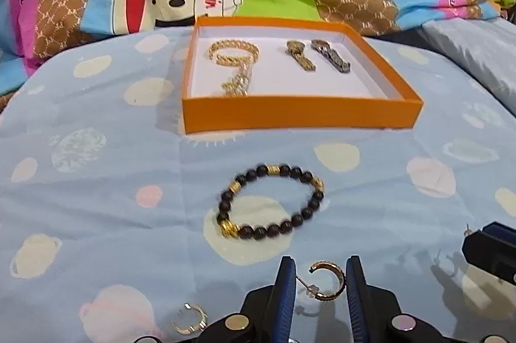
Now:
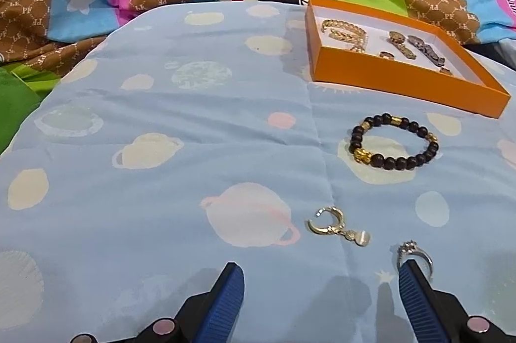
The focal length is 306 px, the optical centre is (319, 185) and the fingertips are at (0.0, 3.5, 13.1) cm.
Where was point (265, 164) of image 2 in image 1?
[130, 259]
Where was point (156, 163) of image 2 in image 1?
[42, 269]
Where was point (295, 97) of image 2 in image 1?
[164, 161]
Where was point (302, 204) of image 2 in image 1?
[165, 302]
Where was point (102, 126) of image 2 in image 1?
out of view
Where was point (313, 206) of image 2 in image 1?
[176, 304]
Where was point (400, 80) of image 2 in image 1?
[284, 113]
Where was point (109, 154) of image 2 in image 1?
[7, 262]
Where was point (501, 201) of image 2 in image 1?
[406, 251]
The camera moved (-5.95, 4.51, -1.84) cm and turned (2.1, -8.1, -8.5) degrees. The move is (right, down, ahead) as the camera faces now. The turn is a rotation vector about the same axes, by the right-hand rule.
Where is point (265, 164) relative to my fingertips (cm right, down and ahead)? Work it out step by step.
Match in image 1: (130, 259)
Lens distortion: too large to triangulate
Estimated depth: about 17.7 cm
Right of the camera = (x - centre x) * depth / focal length = (265 - 319) * 17.7 / 306 = -3.1 cm
Down from the camera = (y - centre y) * depth / focal length = (164 - 185) * 17.7 / 306 = -1.2 cm
From the fingertips = (right, down, depth) - fingertips = (-3.1, -1.2, 17.7) - (0.0, 3.5, 13.1) = (-3.1, -4.7, 4.6) cm
If I closed now, would that point be between the fingertips? no
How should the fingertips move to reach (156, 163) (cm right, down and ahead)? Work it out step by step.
Match in image 1: (42, 269)
Lens distortion: too large to triangulate
Estimated depth: about 16.1 cm
Right of the camera: about -9.5 cm
Down from the camera: about -1.3 cm
From the fingertips = (right, down, depth) - fingertips = (-9.5, -1.3, 16.1) - (0.0, 3.5, 13.1) = (-9.5, -4.8, 3.0) cm
If I closed now, would that point be between the fingertips? no
